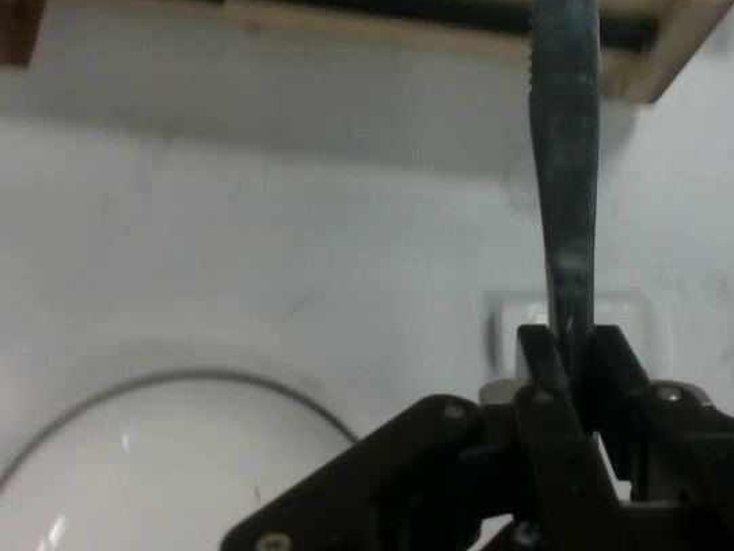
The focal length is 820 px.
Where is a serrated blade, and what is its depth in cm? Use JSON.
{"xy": [565, 18], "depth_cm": 17.3}
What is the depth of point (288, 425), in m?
0.361
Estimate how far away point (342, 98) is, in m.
0.402
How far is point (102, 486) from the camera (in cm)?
35.3
